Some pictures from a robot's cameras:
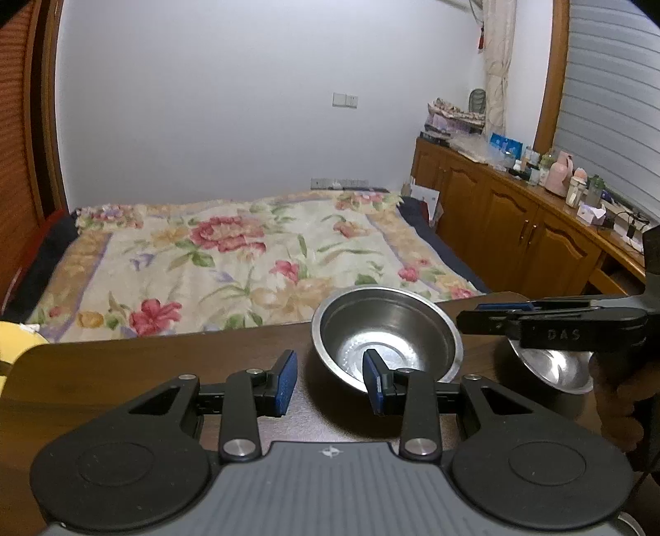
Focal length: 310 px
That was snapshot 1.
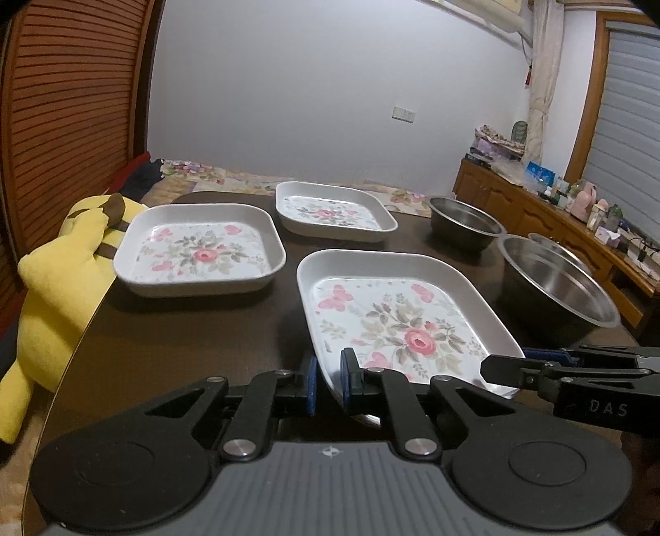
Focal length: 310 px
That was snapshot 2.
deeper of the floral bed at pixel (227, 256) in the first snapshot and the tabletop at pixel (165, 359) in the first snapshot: The floral bed.
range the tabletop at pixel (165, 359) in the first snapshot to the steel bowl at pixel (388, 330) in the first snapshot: 0.2m.
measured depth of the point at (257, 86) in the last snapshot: 1.7m.
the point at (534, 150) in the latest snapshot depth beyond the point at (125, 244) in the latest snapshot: 1.5m.
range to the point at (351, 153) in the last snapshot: 2.1m.
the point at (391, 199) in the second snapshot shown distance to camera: 1.4m.
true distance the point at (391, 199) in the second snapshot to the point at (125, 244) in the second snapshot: 1.3m.
